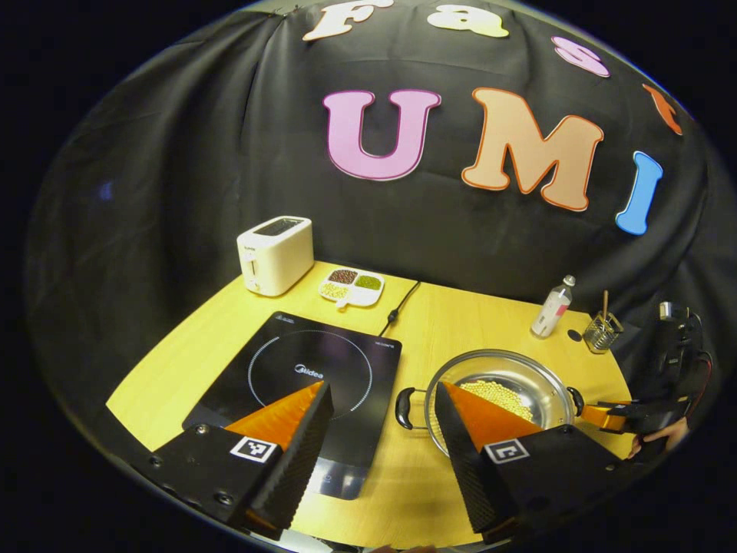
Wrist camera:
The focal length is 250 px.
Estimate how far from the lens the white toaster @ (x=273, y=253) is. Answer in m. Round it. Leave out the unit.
0.52
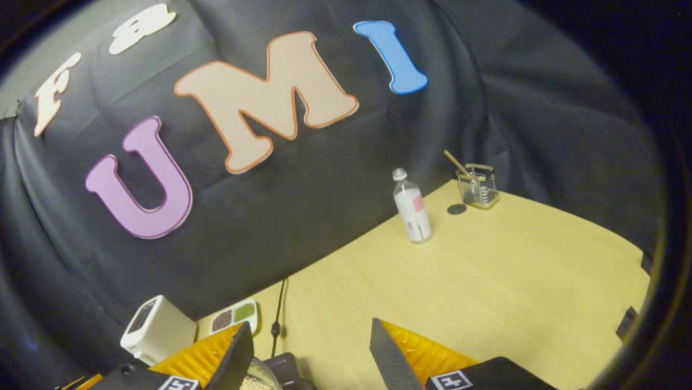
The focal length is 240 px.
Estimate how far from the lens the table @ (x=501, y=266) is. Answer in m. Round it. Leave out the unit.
0.36
